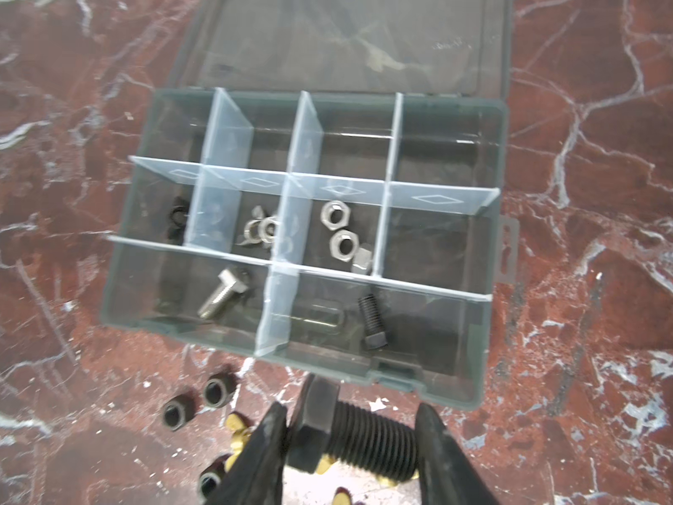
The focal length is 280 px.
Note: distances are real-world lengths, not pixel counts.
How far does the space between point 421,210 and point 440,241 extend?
0.098ft

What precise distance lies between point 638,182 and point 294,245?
0.275 m

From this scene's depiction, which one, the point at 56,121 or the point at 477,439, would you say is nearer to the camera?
the point at 477,439

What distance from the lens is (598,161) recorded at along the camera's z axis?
0.221 meters

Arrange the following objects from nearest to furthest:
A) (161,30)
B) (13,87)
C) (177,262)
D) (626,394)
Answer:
(626,394) → (177,262) → (161,30) → (13,87)

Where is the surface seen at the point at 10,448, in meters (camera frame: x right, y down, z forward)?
(-0.331, 0.186, 0.300)

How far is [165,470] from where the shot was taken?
26.1 centimetres

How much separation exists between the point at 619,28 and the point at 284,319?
361 mm

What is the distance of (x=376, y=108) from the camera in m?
0.226

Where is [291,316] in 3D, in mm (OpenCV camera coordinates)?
(-39, 52, 252)

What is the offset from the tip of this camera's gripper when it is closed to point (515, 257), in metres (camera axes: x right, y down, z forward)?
(0.118, -0.048, 0.094)

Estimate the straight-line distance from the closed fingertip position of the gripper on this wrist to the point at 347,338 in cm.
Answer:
14.8

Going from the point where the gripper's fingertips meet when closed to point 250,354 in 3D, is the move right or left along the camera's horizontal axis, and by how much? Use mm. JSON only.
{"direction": "left", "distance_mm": 64}

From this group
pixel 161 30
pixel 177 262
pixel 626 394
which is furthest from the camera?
pixel 161 30

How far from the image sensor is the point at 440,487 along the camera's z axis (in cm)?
6.7

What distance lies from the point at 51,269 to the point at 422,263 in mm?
393

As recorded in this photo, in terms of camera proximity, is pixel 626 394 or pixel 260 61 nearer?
pixel 626 394

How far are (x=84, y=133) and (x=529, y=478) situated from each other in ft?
1.759

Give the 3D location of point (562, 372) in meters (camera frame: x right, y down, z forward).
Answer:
(0.169, 0.084, 0.206)

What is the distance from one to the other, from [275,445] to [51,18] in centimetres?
57.1

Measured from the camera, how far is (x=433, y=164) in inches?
9.69

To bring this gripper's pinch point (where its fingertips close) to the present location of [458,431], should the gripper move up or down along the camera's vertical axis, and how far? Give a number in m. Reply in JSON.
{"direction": "down", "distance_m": 0.078}

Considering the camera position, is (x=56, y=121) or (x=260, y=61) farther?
(x=56, y=121)

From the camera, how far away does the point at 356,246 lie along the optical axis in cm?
23.8

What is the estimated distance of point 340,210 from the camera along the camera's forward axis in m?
0.249

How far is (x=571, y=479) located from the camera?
0.640 ft

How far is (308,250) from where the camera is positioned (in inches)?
10.20
